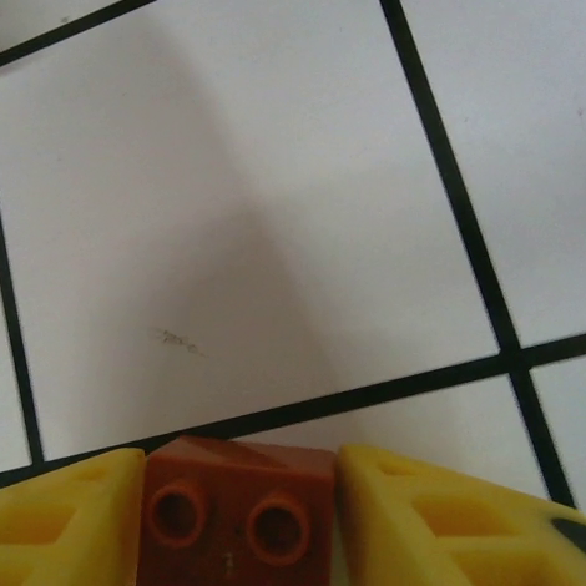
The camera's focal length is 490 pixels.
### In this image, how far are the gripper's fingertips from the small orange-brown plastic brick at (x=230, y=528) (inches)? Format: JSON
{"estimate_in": 0.6}

